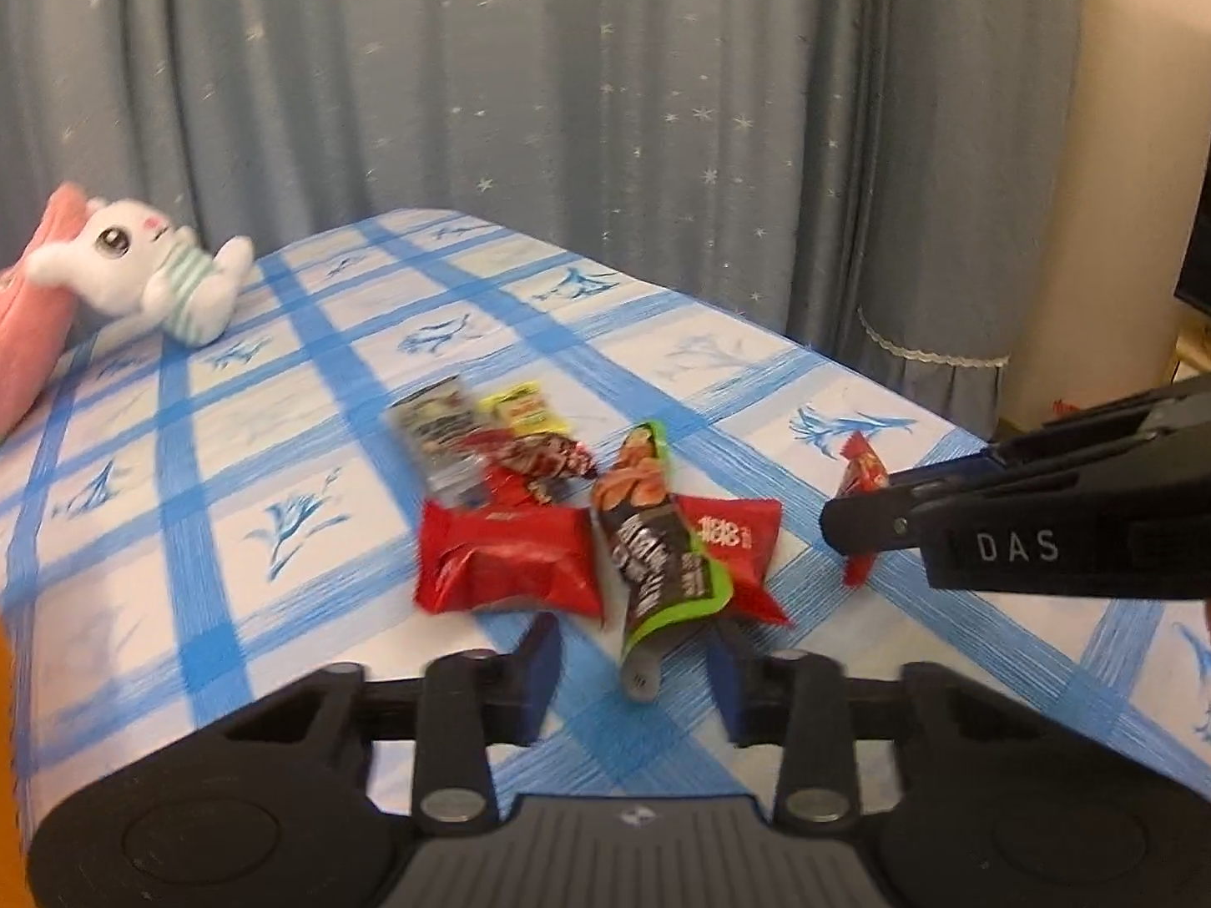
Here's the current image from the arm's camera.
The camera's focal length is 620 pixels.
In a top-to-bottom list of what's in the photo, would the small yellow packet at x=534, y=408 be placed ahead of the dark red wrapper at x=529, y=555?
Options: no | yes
yes
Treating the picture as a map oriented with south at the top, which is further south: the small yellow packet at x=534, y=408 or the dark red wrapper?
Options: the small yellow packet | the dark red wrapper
the small yellow packet
